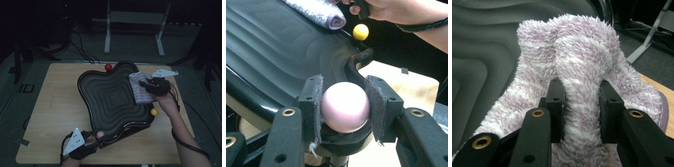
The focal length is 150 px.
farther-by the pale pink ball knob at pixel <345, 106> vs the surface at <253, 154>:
1.0 inches
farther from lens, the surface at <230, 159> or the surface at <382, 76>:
the surface at <382, 76>
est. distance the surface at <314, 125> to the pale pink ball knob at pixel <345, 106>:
0.8 inches
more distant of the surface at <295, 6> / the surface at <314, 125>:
the surface at <295, 6>
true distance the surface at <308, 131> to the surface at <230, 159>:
1.4 inches
